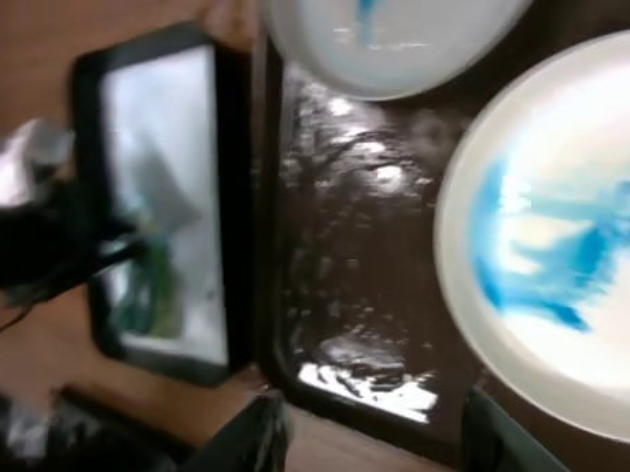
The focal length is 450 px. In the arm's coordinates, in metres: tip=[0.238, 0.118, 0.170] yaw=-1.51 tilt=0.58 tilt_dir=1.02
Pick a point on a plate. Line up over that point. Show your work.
Plate: at (626, 232)
Spot straight below the gripper: (522, 278)
Error right in the image ≈ 0.050 m
Error up in the image ≈ 0.027 m
Image right, in the arm's axes = (cos(yaw), sin(yaw)) = (cos(-1.51), sin(-1.51)) = (0.061, -0.998)
Image up, in the arm's axes = (-sin(yaw), cos(yaw)) = (0.998, 0.061)
Move = error right * image right + error up * image up = 0.050 * (0.061, -0.998) + 0.027 * (0.998, 0.061) = (0.030, -0.048) m
Goal = tip + move = (0.238, 0.118) + (0.030, -0.048) = (0.268, 0.070) m
Distance to move = sqrt(0.030^2 + (-0.048)^2) = 0.057 m
Lined up before the move (within 0.02 m)? 0.057 >= 0.02, so no
